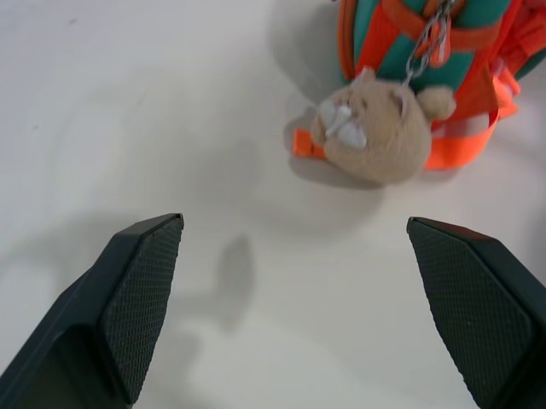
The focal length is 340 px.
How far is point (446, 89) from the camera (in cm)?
18.5
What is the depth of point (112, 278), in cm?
6.5
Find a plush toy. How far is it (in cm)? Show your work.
Pixel: (370, 128)
Edges: (333, 94), (430, 147)
Size in the image = √((430 - 333)² + (147 - 94)²) = 111 px
True size ≈ 6.3 cm
Depth = focal length · true size / size in the image = 340 · 6.3 / 111 = 19.3 cm
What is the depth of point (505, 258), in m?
0.070
